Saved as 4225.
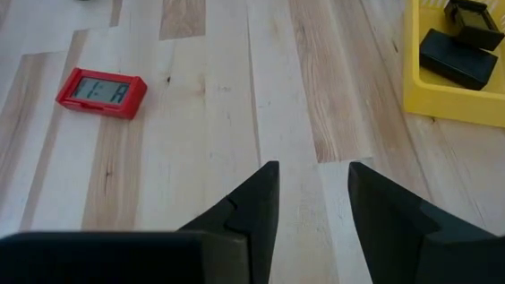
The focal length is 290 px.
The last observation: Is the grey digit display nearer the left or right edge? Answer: left
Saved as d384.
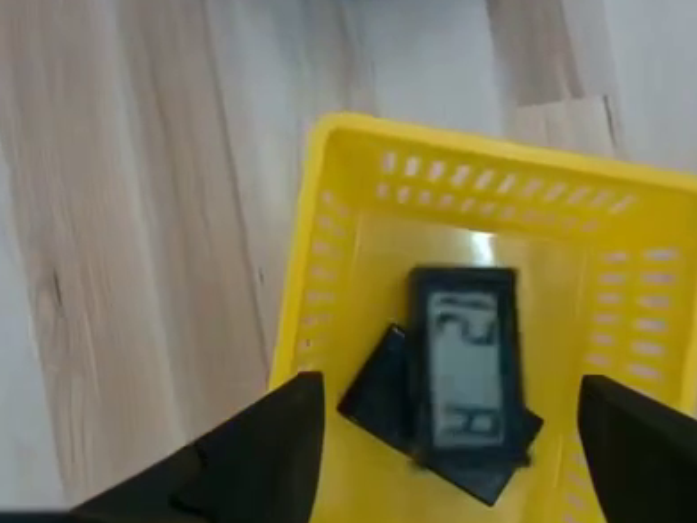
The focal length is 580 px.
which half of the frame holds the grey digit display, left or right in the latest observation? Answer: right
